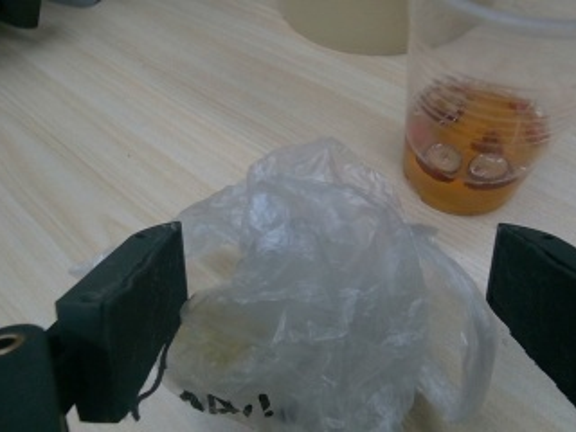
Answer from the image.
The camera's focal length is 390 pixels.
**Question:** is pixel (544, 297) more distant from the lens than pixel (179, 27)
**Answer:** No

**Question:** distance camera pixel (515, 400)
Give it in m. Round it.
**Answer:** Looks like 0.12 m.

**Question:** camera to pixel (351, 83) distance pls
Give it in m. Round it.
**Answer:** I'd say 0.21 m.

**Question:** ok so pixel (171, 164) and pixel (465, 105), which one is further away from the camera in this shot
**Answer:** Pixel (171, 164) is further.

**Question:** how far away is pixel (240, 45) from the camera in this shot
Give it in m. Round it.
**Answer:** Roughly 0.23 m.

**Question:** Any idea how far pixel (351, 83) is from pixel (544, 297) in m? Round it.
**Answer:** Looks like 0.16 m.

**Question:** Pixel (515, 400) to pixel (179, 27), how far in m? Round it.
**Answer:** Somewhere around 0.26 m.

